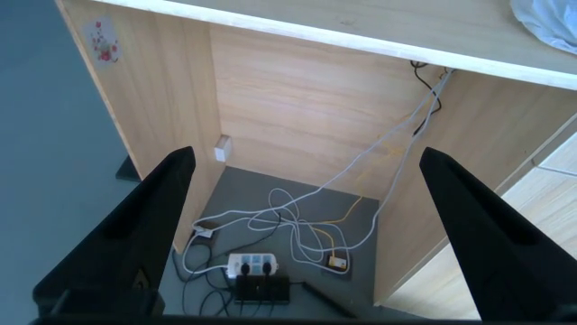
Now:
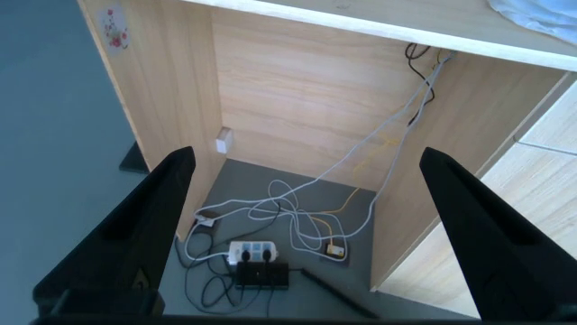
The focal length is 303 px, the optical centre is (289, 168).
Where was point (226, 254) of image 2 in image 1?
[225, 266]
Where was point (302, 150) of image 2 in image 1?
[303, 158]
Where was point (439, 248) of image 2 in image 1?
[448, 268]
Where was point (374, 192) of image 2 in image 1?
[378, 201]
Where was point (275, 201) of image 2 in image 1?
[275, 211]
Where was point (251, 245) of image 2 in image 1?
[250, 257]
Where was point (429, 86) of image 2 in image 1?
[436, 96]
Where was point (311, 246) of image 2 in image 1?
[312, 258]
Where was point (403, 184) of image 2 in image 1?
[408, 196]
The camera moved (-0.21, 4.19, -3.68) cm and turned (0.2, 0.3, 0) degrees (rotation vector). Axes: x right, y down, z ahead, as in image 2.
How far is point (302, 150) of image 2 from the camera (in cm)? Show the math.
In image 1: (303, 158)
Lens distortion: small
Corrected for the turn = (303, 158) rotated by (-0.2, -0.3, 0) degrees = (301, 159)
Shift in y = 159 - 150 = 9 px, too small to triangulate
Depth by eye ≈ 131.9 cm
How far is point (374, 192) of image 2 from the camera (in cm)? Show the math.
In image 1: (378, 201)
Lens distortion: small
Corrected for the turn = (378, 201) rotated by (-0.2, -0.3, 0) degrees = (376, 202)
Shift in y = 202 - 192 = 10 px
Pixels from centre = 202 - 168 = 34 px
Depth = (focal length · move down - pixels from centre · move ahead) / shift = (303 · 4.19 - 34 · (-3.68)) / 10 = (1269.57 - (-125.12)) / 10 = 1394.69 / 10 = 139.5 cm
